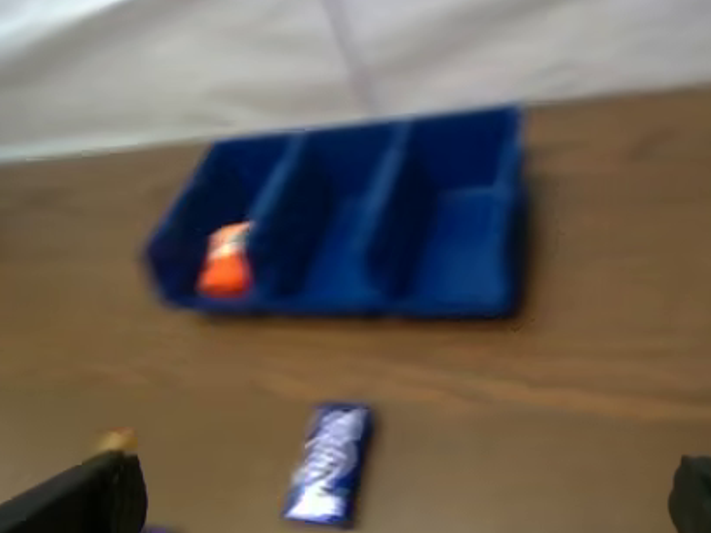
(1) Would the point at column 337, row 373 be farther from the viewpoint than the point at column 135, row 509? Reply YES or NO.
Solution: YES.
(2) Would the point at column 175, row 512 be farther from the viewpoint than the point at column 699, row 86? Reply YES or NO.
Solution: NO.
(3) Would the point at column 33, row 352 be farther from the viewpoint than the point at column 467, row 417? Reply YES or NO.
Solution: YES.
